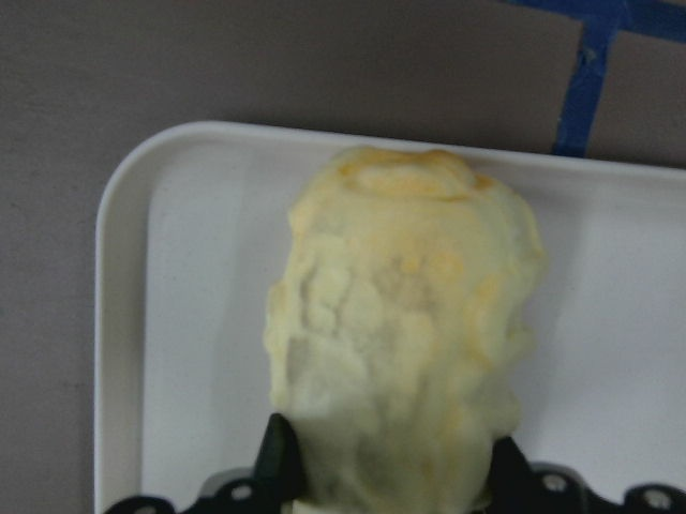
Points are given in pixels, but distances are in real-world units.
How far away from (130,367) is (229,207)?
0.061 metres

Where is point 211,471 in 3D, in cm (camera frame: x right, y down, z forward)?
(-4.5, 7.2, 16.6)

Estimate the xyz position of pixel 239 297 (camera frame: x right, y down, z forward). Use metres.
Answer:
(-0.033, 0.013, 0.156)

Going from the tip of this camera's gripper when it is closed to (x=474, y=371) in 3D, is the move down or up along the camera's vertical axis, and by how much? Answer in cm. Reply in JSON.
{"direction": "up", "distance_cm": 3.2}

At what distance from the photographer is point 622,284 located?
0.506 ft

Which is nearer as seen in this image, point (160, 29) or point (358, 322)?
point (358, 322)

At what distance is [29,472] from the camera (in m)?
0.169

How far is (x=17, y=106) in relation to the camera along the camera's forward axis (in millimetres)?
149

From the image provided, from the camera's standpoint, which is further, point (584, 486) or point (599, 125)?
point (599, 125)

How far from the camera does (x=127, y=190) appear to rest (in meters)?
0.145

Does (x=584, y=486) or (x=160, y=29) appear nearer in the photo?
(x=584, y=486)

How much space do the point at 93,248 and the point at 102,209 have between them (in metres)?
0.020

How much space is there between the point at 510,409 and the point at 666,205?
0.080 metres

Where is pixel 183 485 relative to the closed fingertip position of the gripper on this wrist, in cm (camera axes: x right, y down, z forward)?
(-6.6, 1.9, 0.7)

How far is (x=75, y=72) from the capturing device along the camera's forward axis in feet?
0.482

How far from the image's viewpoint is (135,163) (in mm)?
142

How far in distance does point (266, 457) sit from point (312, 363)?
2.8cm

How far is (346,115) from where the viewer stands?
148mm

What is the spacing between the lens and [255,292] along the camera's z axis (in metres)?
0.156

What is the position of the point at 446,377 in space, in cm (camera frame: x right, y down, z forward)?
(2.3, 2.7, 11.3)

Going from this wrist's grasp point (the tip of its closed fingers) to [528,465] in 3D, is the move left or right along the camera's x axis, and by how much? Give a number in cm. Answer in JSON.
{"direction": "right", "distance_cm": 3.2}

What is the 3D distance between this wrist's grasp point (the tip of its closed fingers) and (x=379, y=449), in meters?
0.050

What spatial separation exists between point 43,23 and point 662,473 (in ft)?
0.791

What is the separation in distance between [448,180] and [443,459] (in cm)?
6.4

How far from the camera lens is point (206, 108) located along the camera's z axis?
0.148 meters
